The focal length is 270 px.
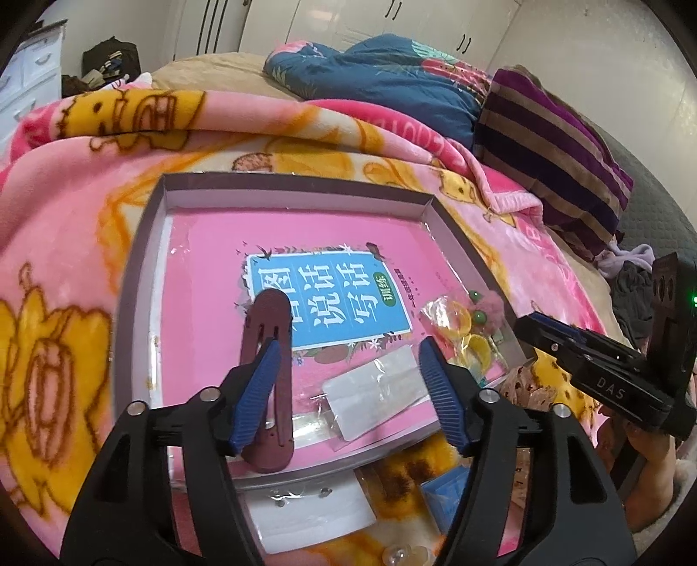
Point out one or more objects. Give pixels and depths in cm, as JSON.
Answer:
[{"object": "earring packet", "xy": [375, 392], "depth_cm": 15.3}, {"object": "tray", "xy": [140, 279], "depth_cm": 13.7}]

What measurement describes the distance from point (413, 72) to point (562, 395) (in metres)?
0.637

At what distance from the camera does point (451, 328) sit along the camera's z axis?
213 mm

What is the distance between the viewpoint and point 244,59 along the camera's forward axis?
2.733 feet

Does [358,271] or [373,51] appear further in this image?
[373,51]

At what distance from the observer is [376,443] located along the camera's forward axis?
14.0 cm

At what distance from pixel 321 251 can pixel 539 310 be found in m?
0.307

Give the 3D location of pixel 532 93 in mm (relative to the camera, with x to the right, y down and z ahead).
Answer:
(401, -402, 374)

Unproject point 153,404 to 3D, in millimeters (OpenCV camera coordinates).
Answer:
(-113, 74, 112)

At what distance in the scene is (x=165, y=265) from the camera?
17.1cm

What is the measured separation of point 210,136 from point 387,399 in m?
0.361

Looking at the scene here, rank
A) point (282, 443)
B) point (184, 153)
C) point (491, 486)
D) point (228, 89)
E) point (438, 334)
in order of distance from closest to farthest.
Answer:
point (491, 486) → point (282, 443) → point (438, 334) → point (184, 153) → point (228, 89)

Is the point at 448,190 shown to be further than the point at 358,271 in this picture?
Yes

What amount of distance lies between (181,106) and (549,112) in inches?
26.62

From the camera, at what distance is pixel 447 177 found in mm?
420

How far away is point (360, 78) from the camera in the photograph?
1.487 ft

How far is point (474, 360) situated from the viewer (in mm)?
205

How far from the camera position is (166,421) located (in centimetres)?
6.3
